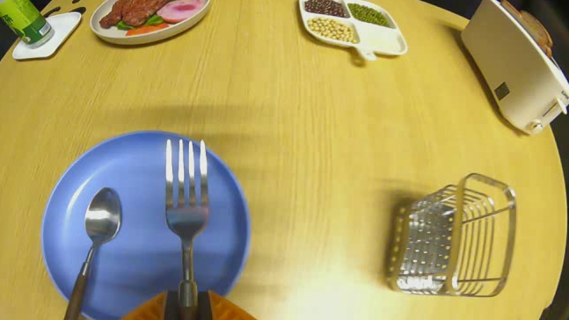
- So how far away from us is the spot seen at <17, 10> in this picture? Measure in mm. Digits only.
= 261
- Which is nearest the camera out of the spoon seen at <91, 251> and the wooden table seen at <308, 112>?
= spoon
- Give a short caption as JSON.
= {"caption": "A fork held over a blue plate with a spoon, on a table with a wire rack, a toaster and dishes of food"}
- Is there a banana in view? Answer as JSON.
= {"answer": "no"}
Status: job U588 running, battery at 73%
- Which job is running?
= Job U588
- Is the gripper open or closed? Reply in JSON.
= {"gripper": "closed"}
